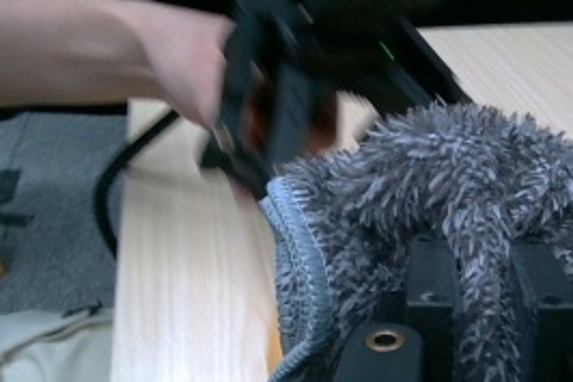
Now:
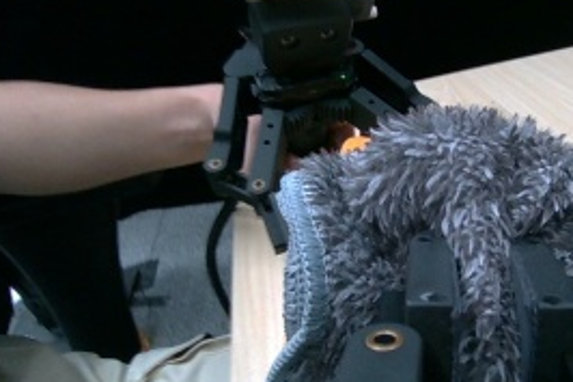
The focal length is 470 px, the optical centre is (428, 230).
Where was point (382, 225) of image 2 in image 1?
moved
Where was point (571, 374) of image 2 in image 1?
on the gripper
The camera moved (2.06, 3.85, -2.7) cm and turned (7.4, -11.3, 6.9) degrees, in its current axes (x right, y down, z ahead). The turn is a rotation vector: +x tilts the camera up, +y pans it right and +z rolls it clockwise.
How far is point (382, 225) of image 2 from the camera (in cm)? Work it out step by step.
In image 1: it moved, so can't triangulate
Depth by eye ≈ 9.8 cm
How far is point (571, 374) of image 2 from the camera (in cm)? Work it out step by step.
In image 1: it moves with the camera, so can't triangulate
Depth by eye ≈ 6.9 cm
